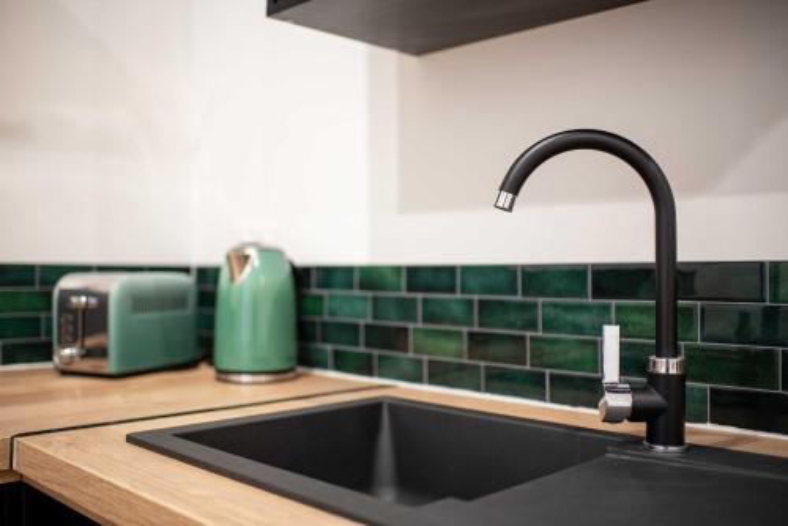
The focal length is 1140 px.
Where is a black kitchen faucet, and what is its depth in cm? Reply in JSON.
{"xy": [665, 359], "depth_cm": 122.7}
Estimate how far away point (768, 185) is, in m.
1.297
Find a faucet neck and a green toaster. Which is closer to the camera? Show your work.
Faucet neck: at (656, 197), depth: about 123.6 cm
Green toaster: at (123, 323), depth: about 179.5 cm
Compare the depths: 123.6 < 179.5
Closer: faucet neck
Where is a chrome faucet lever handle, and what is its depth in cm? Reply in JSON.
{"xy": [612, 380], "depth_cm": 123.3}
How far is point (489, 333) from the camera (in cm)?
156.7
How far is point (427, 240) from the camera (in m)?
1.663
